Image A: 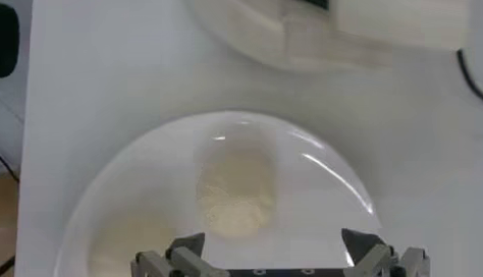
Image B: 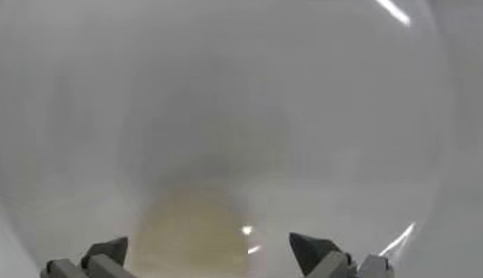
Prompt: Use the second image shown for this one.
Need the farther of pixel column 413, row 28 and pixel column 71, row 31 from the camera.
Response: Pixel column 413, row 28.

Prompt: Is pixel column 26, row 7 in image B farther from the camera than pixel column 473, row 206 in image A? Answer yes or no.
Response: No.

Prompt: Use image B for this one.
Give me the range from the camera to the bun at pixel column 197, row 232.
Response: Roughly 27.6 centimetres.

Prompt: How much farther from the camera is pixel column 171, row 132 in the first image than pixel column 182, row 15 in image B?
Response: 5.1 centimetres.

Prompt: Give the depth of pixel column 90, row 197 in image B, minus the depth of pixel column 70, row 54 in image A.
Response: -7.7 centimetres.

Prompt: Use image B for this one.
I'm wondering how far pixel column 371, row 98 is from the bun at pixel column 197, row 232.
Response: Roughly 15.8 centimetres.

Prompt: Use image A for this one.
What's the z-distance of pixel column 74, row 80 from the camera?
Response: Roughly 33.2 centimetres.

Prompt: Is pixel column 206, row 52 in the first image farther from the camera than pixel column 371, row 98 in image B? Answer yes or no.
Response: Yes.

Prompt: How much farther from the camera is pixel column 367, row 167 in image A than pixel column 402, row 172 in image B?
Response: 5.2 centimetres.

